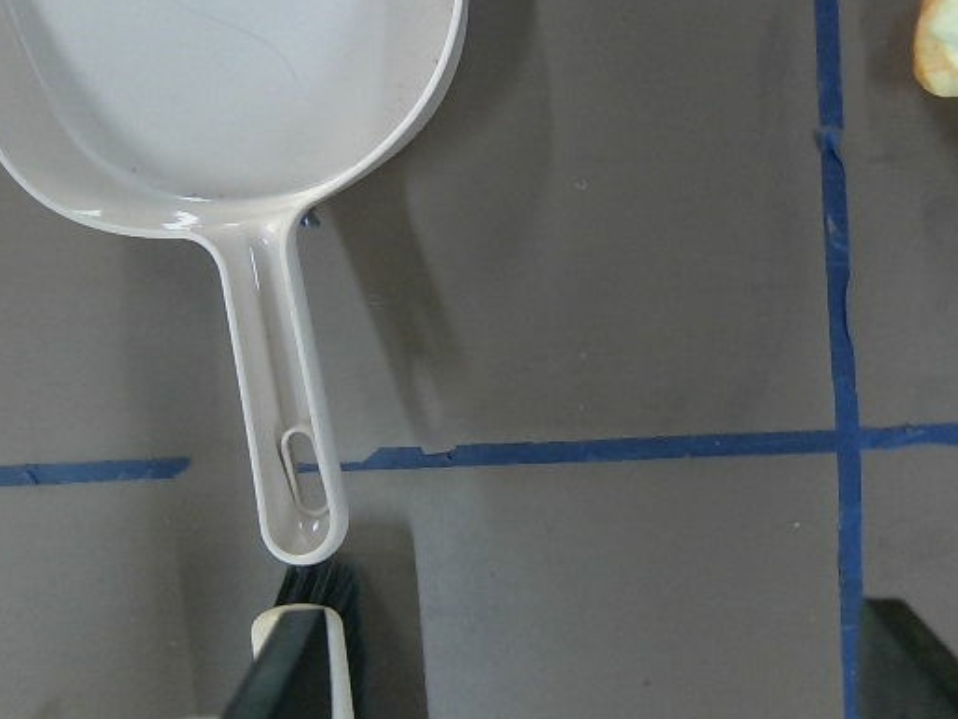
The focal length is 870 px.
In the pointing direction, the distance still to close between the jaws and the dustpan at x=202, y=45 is 22.6 centimetres.
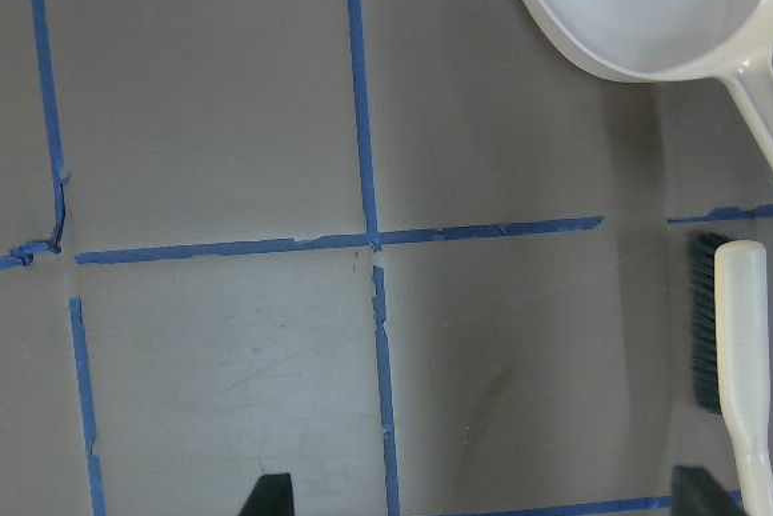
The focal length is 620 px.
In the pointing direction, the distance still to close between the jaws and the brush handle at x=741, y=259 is 30.1 centimetres.
